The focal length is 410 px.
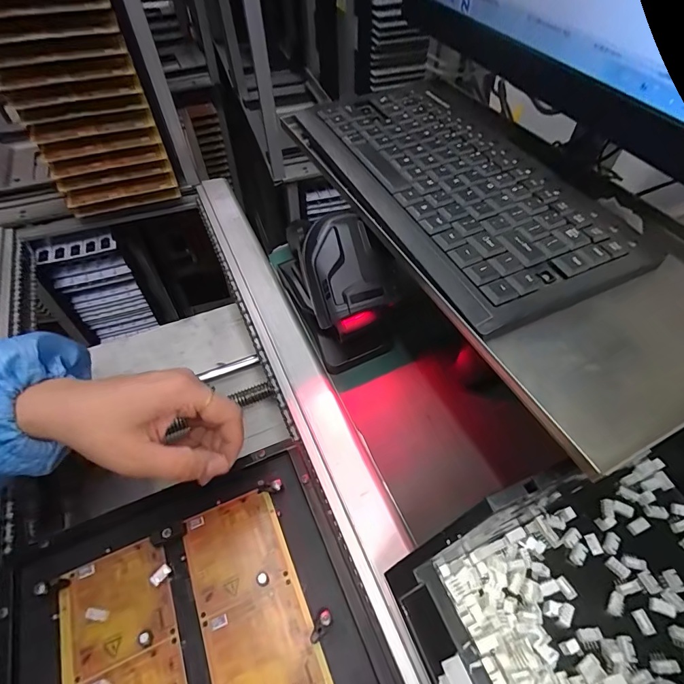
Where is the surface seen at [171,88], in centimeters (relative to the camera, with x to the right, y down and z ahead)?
(-34.6, -51.6, 82.4)

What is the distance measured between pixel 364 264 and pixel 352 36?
410 millimetres

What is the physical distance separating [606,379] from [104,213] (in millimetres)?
612

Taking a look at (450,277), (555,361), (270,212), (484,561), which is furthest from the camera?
(270,212)

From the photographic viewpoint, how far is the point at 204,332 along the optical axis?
1.881ft

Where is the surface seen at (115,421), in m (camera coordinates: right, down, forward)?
(-0.139, 0.049, 0.249)

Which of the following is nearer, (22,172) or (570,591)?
(570,591)

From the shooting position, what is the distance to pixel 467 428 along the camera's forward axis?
379 mm

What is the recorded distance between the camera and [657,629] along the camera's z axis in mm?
264

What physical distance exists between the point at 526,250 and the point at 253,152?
851 millimetres

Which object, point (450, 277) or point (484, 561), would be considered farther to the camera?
point (484, 561)

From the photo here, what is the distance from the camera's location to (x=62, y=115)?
0.453m

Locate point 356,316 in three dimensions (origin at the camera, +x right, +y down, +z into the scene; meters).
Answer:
(0.014, -0.024, 0.376)

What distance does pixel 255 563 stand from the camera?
307 millimetres

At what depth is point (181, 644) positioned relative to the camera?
27.7cm

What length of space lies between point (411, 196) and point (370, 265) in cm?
5.9

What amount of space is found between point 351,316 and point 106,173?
395 millimetres

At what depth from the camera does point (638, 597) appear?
0.276 m

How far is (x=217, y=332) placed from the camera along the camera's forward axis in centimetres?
57.5

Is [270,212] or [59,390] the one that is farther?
[270,212]

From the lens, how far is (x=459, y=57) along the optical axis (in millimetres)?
411

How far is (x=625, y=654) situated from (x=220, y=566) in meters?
0.276

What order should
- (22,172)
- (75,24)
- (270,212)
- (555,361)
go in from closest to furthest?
(555,361) → (75,24) → (22,172) → (270,212)
